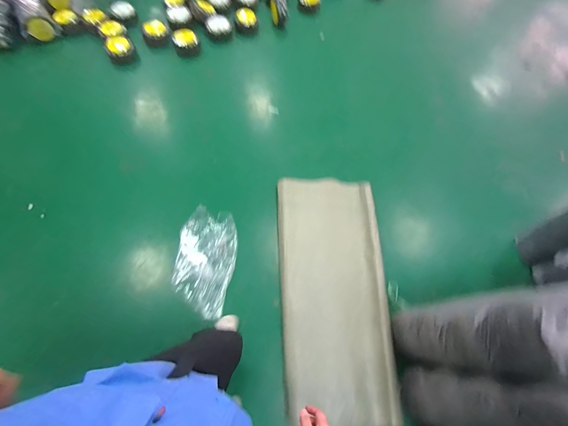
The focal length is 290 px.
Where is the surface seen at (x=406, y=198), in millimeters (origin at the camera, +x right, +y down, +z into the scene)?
(841, -101, 2008)

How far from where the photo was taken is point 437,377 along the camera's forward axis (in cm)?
109.8

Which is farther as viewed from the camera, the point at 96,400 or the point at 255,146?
the point at 255,146

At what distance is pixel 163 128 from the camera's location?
2.082m

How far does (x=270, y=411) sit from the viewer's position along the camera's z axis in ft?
3.989

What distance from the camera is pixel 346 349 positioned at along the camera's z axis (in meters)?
1.319

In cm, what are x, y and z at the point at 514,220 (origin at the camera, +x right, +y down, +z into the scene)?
(141.7, 4.8, 179.9)

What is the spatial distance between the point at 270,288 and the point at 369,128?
143.1 cm

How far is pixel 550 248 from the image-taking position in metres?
1.514

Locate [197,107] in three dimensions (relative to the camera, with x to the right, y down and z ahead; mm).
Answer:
(-639, -780, 2147)

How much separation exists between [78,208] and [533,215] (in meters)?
2.940

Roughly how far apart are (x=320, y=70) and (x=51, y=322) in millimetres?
2434

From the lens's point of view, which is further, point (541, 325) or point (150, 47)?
point (150, 47)

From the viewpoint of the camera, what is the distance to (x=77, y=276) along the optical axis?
1577 millimetres

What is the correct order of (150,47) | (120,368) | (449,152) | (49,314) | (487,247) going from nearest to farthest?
(120,368), (49,314), (487,247), (449,152), (150,47)

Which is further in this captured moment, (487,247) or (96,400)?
(487,247)

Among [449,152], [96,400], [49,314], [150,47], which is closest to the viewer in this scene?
[96,400]

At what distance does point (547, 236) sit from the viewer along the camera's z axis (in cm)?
154.1

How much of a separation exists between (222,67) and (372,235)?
1704 mm

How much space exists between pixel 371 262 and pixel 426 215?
728mm

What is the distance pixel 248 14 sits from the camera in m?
2.461

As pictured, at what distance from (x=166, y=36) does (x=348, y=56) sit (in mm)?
1469

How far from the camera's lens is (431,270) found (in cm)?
169.6
